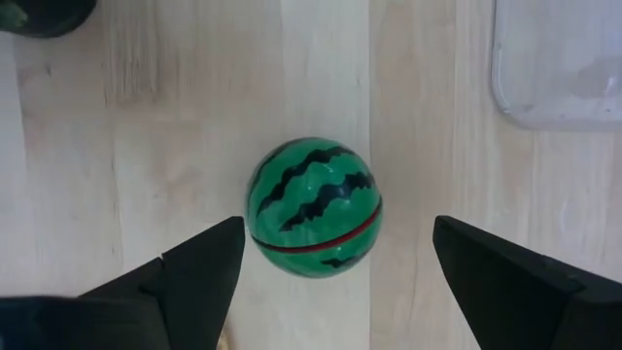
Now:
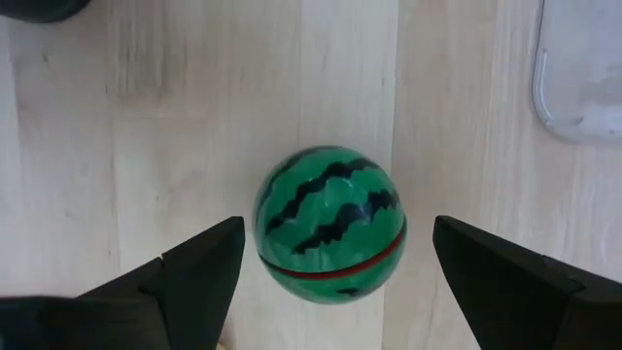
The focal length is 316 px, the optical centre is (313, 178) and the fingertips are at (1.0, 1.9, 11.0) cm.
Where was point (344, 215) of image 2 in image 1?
[324, 193]
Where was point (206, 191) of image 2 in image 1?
[201, 187]
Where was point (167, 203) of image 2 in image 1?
[165, 201]
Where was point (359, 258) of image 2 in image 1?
[340, 231]
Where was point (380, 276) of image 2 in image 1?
[360, 248]
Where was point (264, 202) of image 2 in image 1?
[255, 188]
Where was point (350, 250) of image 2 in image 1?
[332, 224]
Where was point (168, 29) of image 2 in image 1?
[161, 39]
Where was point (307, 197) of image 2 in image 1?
[291, 180]
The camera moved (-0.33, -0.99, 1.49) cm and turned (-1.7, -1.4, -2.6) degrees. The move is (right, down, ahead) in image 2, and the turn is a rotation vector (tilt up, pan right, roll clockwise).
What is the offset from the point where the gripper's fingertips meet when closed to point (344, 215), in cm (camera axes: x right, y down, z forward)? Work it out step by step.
In image 1: (324, 193)
Lens distortion: small
With the camera's turn undone = (324, 193) rotated by (1.7, 1.4, 2.6) degrees = (331, 184)
Disparity in y = 184 − 215 = -31 px
Pixels from centre = 184 − 178 = 6 px
Depth = (focal length × move down − pixels from centre × move ahead) / disparity = (316 × (-0.99) − 6 × 1.49) / (-31) = (-312.84 − 8.94) / (-31) = -321.78 / (-31) = 10.4 cm
Right of the camera = (x − centre x) × depth / focal length = (344 − 313) × 10.4 / 316 = 1.0 cm
Down from the camera = (y − centre y) × depth / focal length = (215 − 178) × 10.4 / 316 = 1.2 cm
From the fingertips = (right, down, depth) − fingertips = (1.0, 1.2, 10.4) − (1.0, 1.9, 11.0) = (0.0, -0.7, -0.6) cm
Between the fingers? yes
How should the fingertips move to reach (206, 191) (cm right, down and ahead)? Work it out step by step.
In image 1: (201, 187)
Lens distortion: small
With the camera's turn undone = (201, 187) rotated by (1.7, 1.4, 2.6) degrees = (210, 173)
Disparity in y = 173 − 191 = -18 px
Pixels from centre = 173 − 178 = -5 px
Depth = (focal length × move down − pixels from centre × move ahead) / disparity = (316 × (-0.99) − (-5) × 1.49) / (-18) = (-312.84 − (-7.45)) / (-18) = -305.39 / (-18) = 17.0 cm
Right of the camera = (x − centre x) × depth / focal length = (206 − 313) × 17.0 / 316 = -5.8 cm
Down from the camera = (y − centre y) × depth / focal length = (191 − 178) × 17.0 / 316 = 0.7 cm
From the fingertips = (right, down, depth) − fingertips = (-5.8, 0.7, 17.0) − (1.0, 1.9, 11.0) = (-6.8, -1.2, 6.0) cm
Between the fingers? no
